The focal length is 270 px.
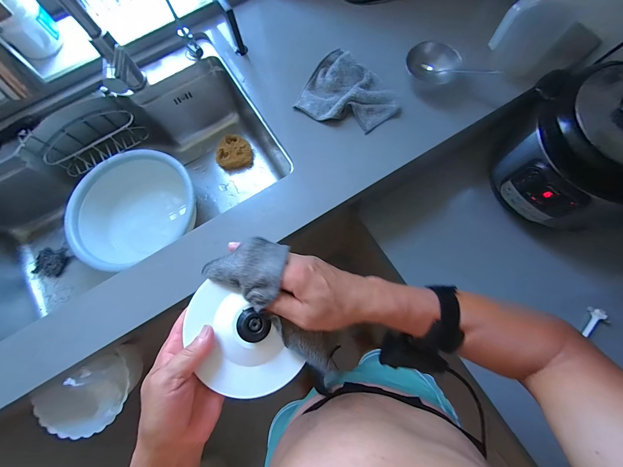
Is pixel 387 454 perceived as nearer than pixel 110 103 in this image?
Yes

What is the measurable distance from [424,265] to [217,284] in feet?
2.478

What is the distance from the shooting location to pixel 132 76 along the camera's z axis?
0.625m

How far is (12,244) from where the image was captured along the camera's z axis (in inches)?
29.10

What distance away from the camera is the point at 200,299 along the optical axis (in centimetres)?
30.3

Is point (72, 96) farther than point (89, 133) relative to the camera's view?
No

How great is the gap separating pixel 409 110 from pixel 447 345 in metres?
0.498

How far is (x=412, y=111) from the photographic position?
592 mm

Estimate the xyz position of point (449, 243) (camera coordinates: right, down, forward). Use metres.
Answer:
(0.433, 0.031, 0.849)

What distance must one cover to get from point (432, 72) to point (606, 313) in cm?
66.2

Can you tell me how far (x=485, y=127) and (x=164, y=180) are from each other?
0.891 m

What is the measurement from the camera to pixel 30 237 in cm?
75.4

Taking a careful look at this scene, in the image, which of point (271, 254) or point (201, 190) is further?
point (201, 190)

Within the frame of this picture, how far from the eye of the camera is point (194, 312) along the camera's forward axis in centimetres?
29.6

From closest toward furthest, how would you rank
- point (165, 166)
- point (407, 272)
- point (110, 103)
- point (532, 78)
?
point (532, 78) → point (110, 103) → point (165, 166) → point (407, 272)

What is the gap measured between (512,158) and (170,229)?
912 millimetres

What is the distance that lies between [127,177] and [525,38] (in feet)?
3.328

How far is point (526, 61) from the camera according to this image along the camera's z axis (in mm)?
585

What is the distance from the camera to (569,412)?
0.228m

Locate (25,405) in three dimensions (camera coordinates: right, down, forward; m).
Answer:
(-0.605, 0.364, 0.573)

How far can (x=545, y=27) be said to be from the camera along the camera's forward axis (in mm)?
546

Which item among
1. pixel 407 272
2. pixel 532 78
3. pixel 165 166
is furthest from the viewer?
pixel 407 272

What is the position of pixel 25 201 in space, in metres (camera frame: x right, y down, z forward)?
(-0.751, -0.083, 0.711)
